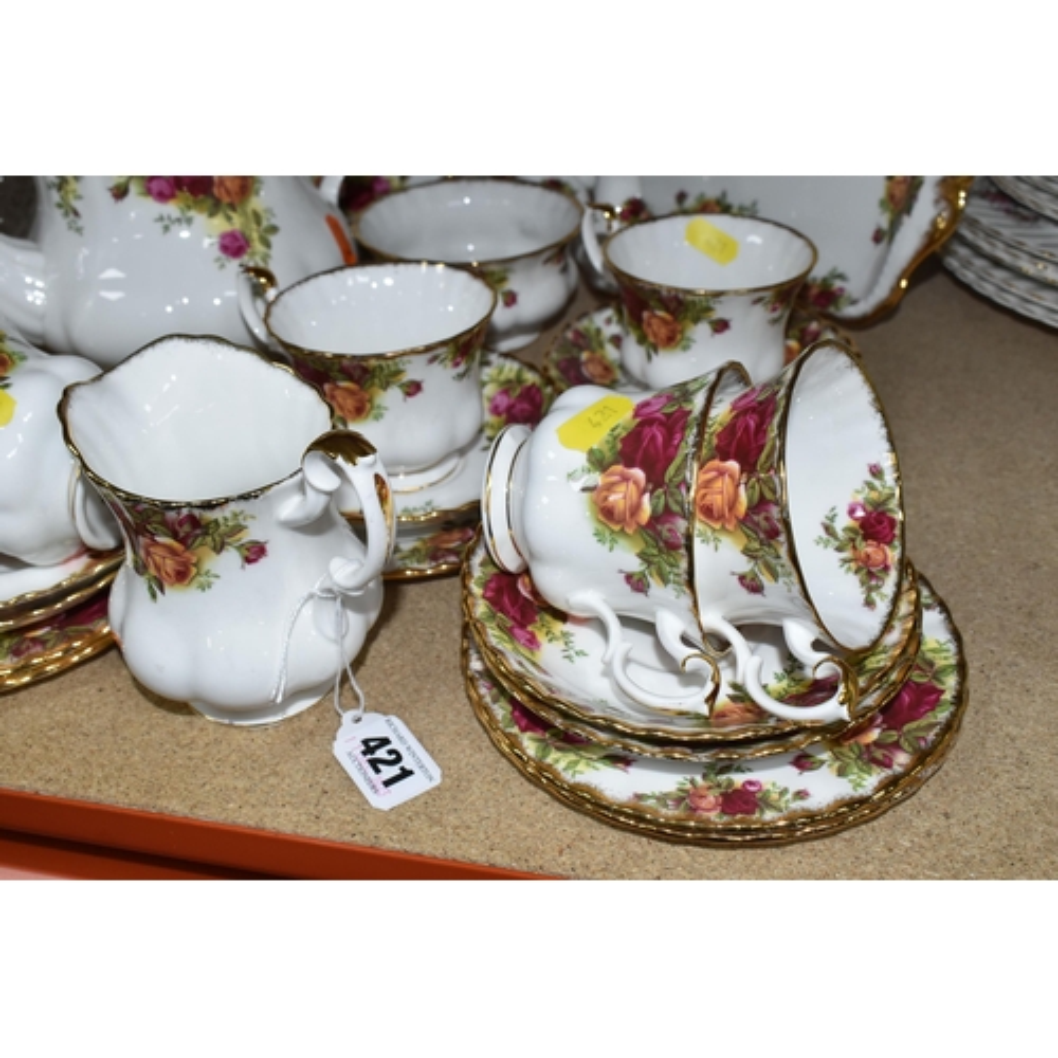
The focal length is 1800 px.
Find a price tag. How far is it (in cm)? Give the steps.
Location: (384, 758)
Endpoints: (341, 722), (424, 792)
Size in the image = sqrt((424 - 341)^2 + (792 - 722)^2) = 109 px
Real size: about 3.4 cm
Distance = focal length * real size / size in the image = 1800 * 3.4 / 109 = 56.1 cm
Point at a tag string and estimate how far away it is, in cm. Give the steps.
Location: (341, 663)
Endpoints: (316, 582), (339, 716)
Size in the image = sqrt((339 - 316)^2 + (716 - 582)^2) = 136 px
Real size: about 4.1 cm
Distance = focal length * real size / size in the image = 1800 * 4.1 / 136 = 54.3 cm
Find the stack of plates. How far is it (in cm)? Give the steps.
Location: (705, 750)
Endpoints: (468, 695), (946, 750)
Size in the image = sqrt((946 - 468)^2 + (750 - 695)^2) = 481 px
Real size: about 14.3 cm
Distance = focal length * real size / size in the image = 1800 * 14.3 / 481 = 53.5 cm
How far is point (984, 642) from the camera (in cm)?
59.5
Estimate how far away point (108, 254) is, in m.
0.642
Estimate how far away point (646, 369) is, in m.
0.670
